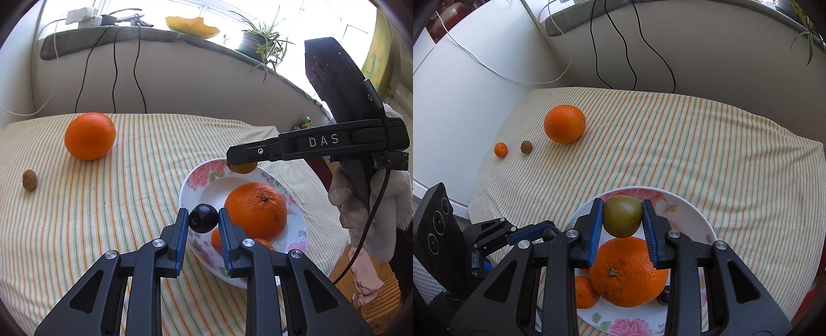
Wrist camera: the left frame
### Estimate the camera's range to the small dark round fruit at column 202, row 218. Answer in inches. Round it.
4 inches

